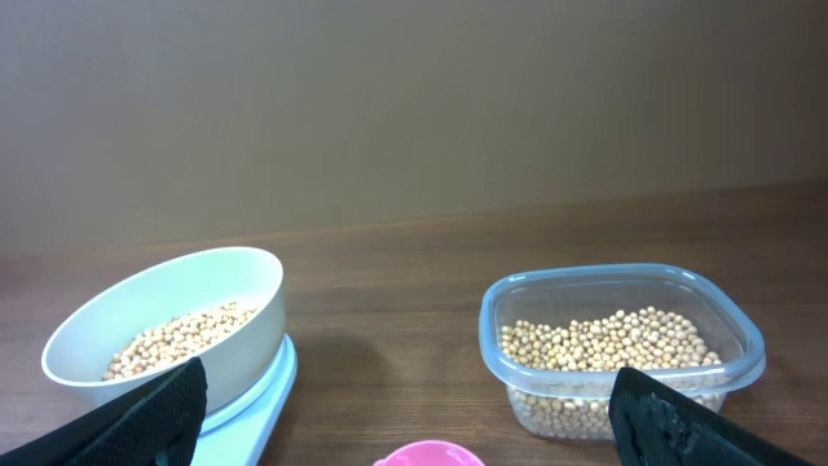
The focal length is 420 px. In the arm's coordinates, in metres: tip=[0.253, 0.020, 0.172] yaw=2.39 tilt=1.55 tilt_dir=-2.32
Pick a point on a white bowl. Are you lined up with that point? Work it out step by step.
White bowl: pixel (220, 276)
Spot straight below the gripper: below the image
Gap right in the image ≈ -0.198 m
Gap up in the image ≈ 0.266 m
Image right, in the arm's axes = (cos(yaw), sin(yaw)) = (cos(2.39), sin(2.39)) = (-0.731, 0.683)
Image up, in the arm's axes = (-sin(yaw), cos(yaw)) = (-0.683, -0.731)
Move = gap right × image right + gap up × image up = -0.198 × (-0.731, 0.683) + 0.266 × (-0.683, -0.731) = (-0.037, -0.330) m
New position = tip + move = (0.253, 0.020) + (-0.037, -0.330) = (0.216, -0.310) m
Distance to move = √((-0.037)² + (-0.330)²) = 0.332 m
Lined up (within 0.02 m)? 0.332 ≥ 0.02, so no
